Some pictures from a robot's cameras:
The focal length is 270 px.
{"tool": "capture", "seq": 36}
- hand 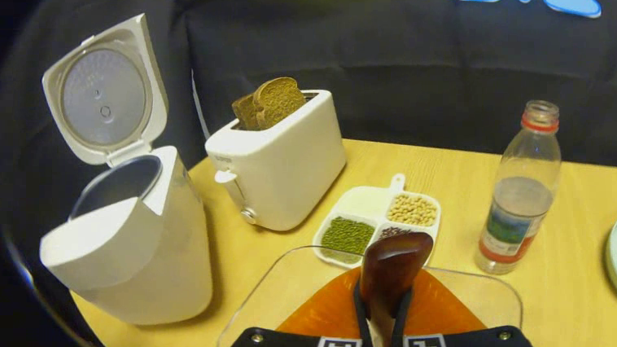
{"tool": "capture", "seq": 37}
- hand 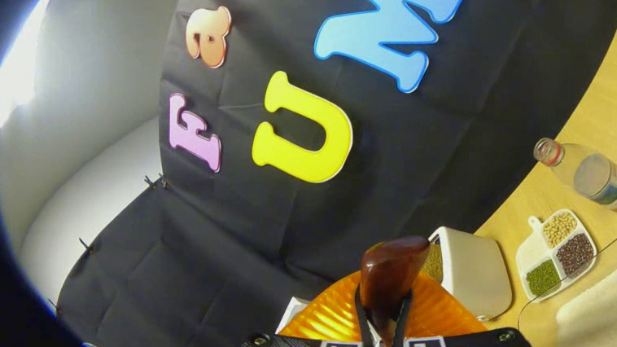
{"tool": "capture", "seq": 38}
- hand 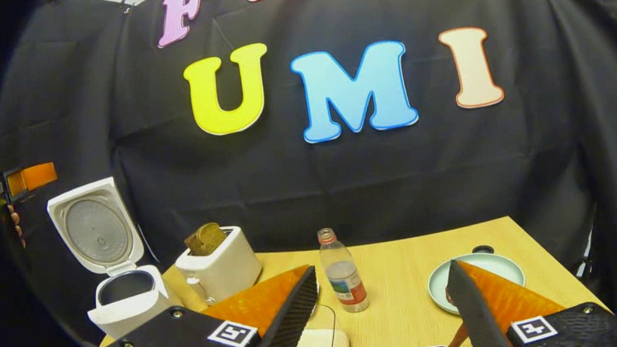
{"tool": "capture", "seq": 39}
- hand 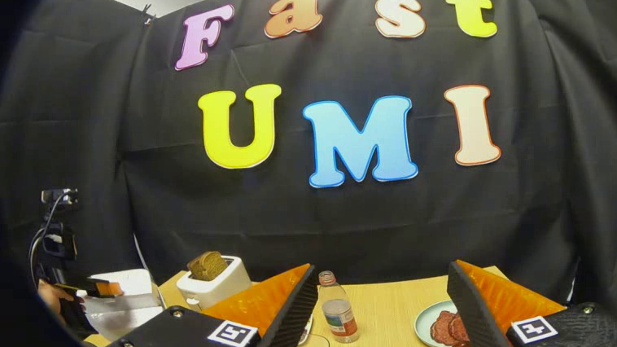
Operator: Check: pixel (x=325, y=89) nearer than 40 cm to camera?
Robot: no
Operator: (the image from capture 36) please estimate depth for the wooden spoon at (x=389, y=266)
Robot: That's 9.2 cm.
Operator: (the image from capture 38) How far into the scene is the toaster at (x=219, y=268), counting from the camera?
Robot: Maybe 56.2 cm.
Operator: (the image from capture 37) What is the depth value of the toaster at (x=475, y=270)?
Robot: That's 39.1 cm.
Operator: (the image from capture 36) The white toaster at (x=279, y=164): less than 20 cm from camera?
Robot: no
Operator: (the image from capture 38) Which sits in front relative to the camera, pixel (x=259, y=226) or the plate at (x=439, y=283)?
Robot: Looks like the plate at (x=439, y=283).
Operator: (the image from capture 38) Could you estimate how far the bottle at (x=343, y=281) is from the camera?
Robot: The depth is 45.2 cm.
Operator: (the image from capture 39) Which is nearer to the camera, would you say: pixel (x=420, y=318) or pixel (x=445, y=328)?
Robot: It's pixel (x=445, y=328).
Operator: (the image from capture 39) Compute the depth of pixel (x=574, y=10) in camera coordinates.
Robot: Its depth is about 40.3 cm.
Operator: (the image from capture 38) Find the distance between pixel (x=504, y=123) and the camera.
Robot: Pixel (x=504, y=123) sits about 65.1 cm away.
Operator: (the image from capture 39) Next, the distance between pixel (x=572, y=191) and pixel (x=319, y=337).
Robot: Around 97.6 cm.
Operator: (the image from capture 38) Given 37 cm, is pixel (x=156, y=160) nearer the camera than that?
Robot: no
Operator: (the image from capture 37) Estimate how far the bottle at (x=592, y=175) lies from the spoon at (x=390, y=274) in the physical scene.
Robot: About 29.2 cm.
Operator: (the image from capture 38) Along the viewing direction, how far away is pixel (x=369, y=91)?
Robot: The depth is 75.9 cm.
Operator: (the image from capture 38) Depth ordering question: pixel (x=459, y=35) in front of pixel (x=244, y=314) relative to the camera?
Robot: no
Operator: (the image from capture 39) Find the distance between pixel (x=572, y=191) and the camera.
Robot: 57.3 cm or so.
